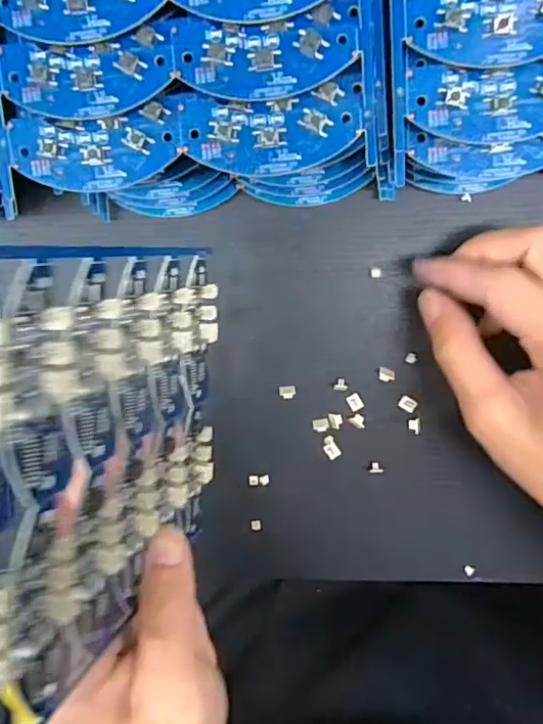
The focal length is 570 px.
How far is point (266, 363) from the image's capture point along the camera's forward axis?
29.4cm

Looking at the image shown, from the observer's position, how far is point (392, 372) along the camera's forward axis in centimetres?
29.3

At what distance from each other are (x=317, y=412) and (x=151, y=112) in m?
0.17

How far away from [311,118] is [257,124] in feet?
0.06

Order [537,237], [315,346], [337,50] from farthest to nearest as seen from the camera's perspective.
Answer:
[315,346] > [537,237] > [337,50]

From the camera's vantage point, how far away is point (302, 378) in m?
0.29

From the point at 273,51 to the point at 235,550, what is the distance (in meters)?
0.24

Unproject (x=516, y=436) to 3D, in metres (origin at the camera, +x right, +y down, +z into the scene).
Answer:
(0.097, 0.029, 0.233)

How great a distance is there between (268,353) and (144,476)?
10.6 centimetres

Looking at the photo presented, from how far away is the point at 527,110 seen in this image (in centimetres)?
20.7

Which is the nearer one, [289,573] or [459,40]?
[459,40]

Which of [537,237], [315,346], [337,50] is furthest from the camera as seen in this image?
[315,346]

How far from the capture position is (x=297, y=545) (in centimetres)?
31.2

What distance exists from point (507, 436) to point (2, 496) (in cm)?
18.8

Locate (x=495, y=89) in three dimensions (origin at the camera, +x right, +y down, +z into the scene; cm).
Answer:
(8.0, -9.8, 20.4)

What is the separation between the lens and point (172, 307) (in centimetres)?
21.6

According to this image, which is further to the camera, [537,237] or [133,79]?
[537,237]

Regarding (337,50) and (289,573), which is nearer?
(337,50)

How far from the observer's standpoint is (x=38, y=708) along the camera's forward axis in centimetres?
16.2

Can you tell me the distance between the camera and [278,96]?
19.9cm

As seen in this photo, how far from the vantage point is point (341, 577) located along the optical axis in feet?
1.02

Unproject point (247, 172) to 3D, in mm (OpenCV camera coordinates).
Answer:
(-9, -69, 205)

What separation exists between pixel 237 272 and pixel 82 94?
114 millimetres
